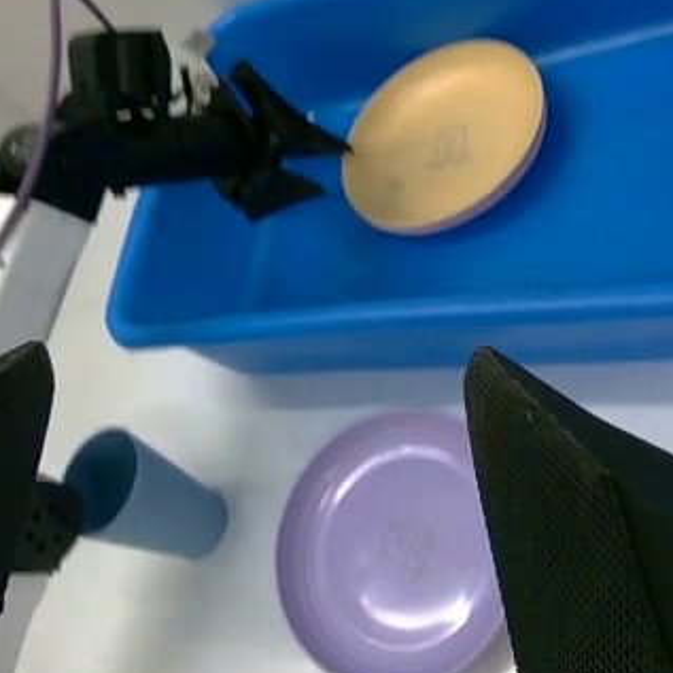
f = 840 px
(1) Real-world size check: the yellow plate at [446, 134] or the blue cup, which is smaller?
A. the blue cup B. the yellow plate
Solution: A. the blue cup
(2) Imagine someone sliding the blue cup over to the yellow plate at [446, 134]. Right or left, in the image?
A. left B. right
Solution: B. right
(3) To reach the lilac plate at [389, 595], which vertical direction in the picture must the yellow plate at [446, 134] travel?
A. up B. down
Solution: B. down
